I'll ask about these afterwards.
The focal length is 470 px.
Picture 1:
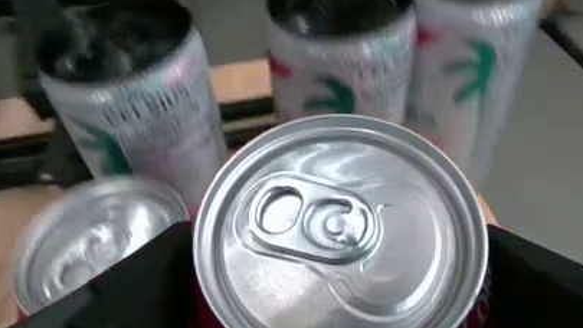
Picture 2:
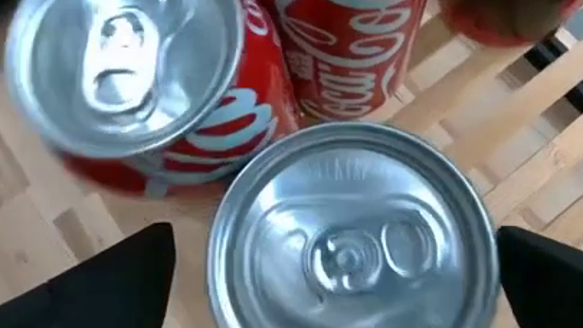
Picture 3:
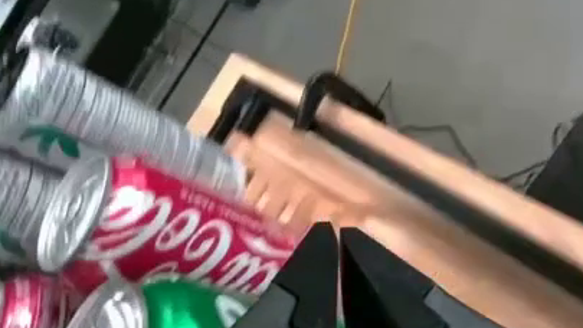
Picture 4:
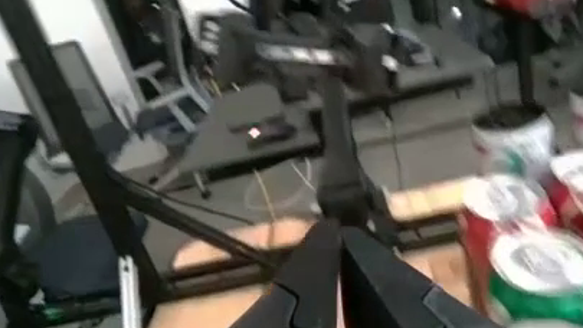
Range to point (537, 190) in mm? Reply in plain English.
From where the picture was taken, point (537, 190) is about 322 mm away.
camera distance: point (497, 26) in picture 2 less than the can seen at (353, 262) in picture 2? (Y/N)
N.
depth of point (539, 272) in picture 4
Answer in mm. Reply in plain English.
Point (539, 272) in picture 4 appears at a camera distance of 255 mm.
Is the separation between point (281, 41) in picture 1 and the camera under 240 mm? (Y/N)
Y.
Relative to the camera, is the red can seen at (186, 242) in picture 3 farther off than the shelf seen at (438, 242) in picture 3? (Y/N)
N.
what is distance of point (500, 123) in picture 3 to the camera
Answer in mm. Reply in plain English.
Relative to the camera, point (500, 123) in picture 3 sits at a depth of 1302 mm.
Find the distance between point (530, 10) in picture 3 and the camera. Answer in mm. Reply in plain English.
The camera sees point (530, 10) in picture 3 at a depth of 1386 mm.
